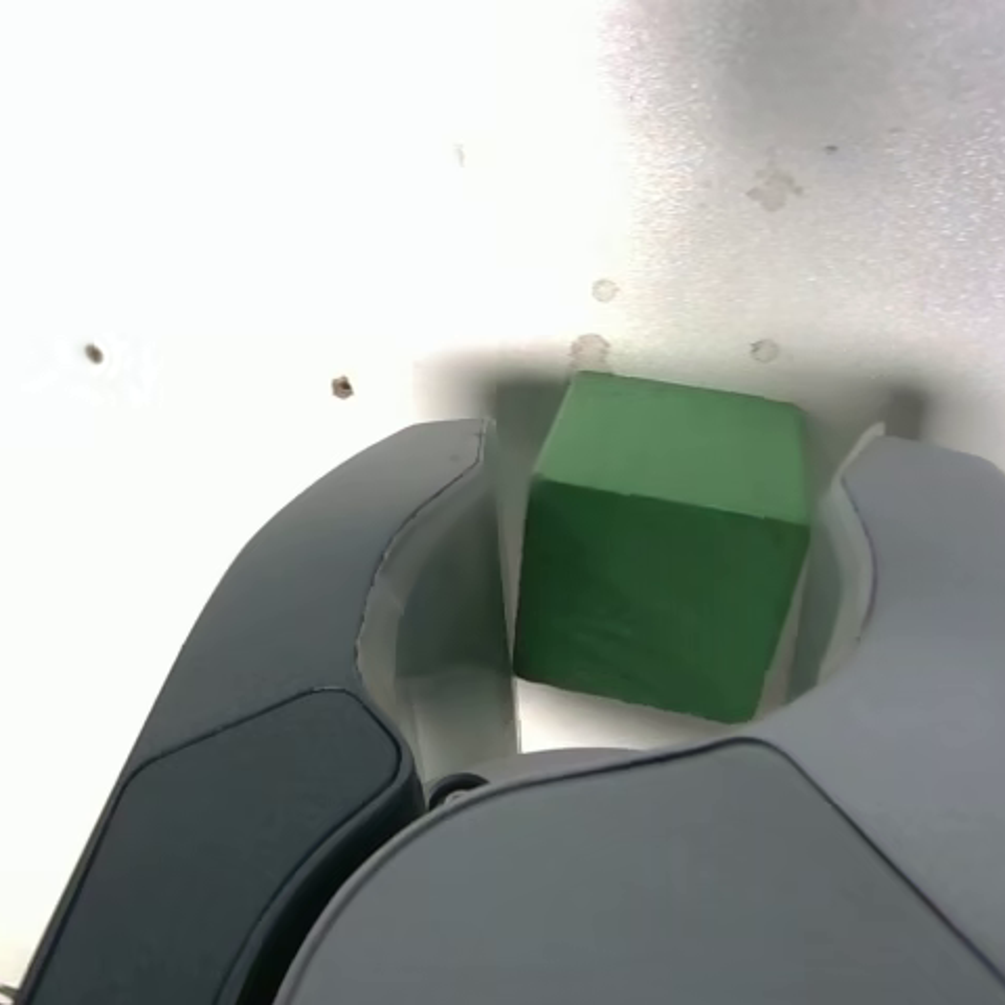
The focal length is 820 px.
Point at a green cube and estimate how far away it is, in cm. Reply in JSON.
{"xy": [666, 524], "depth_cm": 11.4}
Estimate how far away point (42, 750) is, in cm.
26.4
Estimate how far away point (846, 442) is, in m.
0.142
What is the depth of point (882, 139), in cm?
11.7
